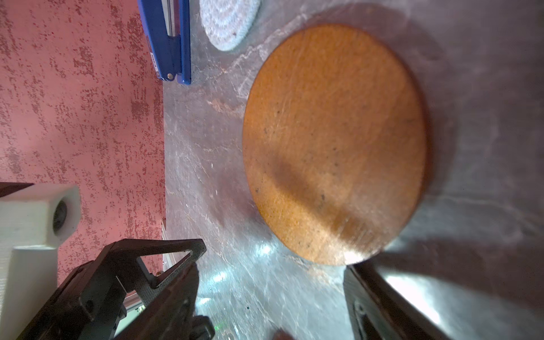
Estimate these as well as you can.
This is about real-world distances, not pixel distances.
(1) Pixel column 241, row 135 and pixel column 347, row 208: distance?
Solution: Approximately 10.7cm.
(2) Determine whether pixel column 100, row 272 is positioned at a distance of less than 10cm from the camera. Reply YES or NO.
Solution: NO.
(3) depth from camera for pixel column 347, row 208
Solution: Approximately 8.4cm.
